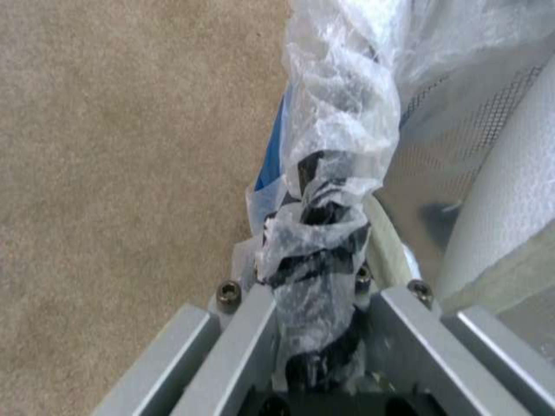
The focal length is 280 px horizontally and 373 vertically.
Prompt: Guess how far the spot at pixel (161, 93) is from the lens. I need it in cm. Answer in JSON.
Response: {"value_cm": 38.3}

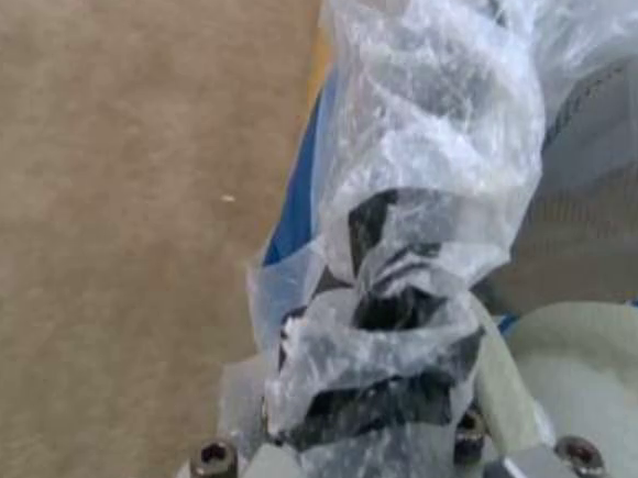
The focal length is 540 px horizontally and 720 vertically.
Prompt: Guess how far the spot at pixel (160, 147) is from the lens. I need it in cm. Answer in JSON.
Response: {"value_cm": 47.2}

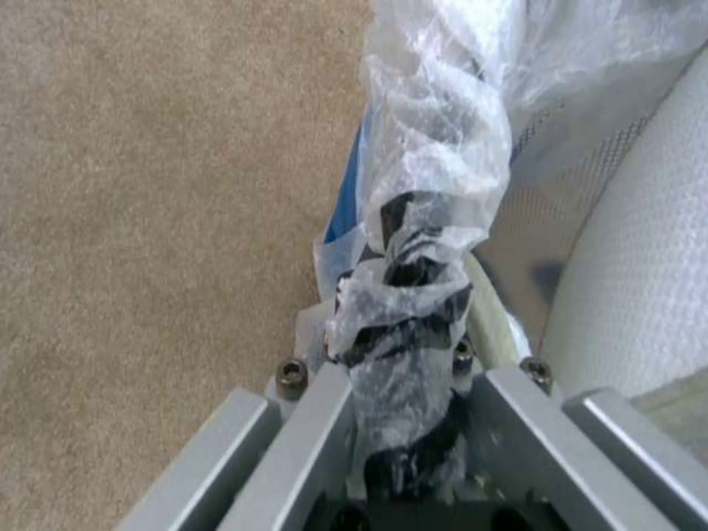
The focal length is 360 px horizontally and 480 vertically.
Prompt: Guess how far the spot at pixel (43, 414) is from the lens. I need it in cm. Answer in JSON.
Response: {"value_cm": 26.6}

